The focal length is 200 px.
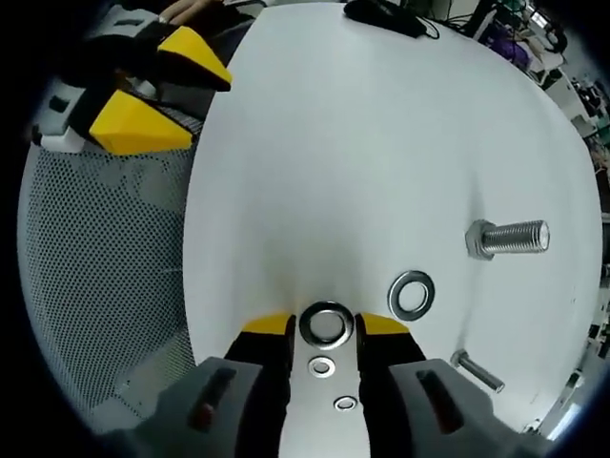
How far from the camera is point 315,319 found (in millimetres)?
124

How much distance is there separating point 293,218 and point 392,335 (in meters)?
0.092

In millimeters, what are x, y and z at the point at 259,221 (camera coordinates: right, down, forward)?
(-39, -3, 132)

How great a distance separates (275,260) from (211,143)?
0.363 ft

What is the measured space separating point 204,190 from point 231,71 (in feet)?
0.454

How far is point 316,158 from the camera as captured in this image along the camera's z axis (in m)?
0.135

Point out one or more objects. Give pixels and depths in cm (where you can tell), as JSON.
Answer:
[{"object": "dark-rimmed washer", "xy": [327, 323], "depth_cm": 12.3}, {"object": "small bolt", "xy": [477, 370]}, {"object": "stud", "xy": [510, 238]}, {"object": "mesh chair", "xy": [114, 286]}]

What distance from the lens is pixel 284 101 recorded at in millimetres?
142

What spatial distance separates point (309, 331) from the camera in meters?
0.121

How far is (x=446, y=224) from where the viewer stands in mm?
127

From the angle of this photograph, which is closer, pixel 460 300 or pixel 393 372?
pixel 393 372

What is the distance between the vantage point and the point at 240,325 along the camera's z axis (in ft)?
0.409

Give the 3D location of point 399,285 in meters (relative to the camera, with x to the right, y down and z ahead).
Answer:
(0.055, 0.040, 0.123)

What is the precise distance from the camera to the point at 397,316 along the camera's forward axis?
4.76 inches

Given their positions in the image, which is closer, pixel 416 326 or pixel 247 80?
pixel 416 326

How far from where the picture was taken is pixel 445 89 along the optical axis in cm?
14.0
